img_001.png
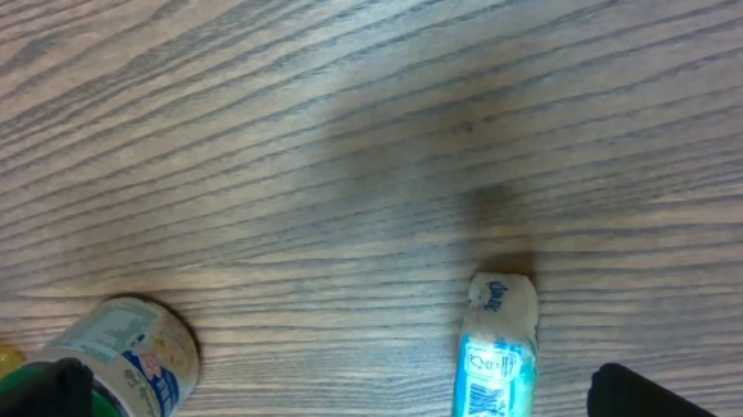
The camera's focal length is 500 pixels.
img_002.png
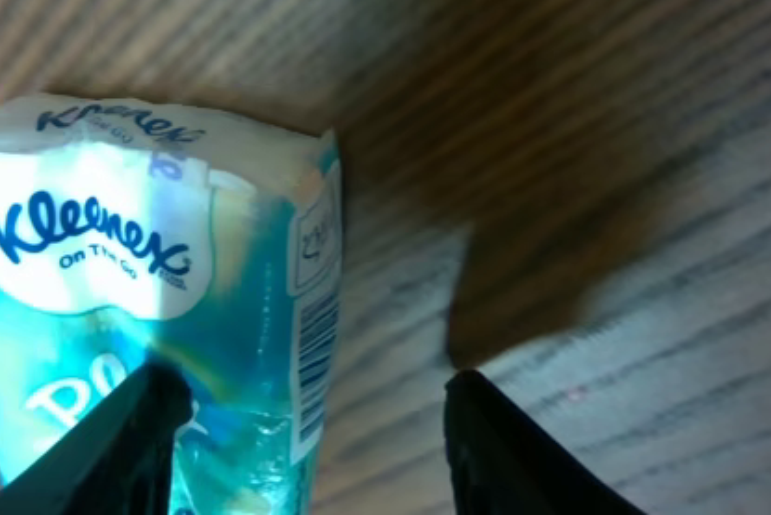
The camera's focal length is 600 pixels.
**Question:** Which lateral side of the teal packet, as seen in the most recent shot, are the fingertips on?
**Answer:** Right

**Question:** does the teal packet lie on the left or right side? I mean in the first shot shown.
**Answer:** Right

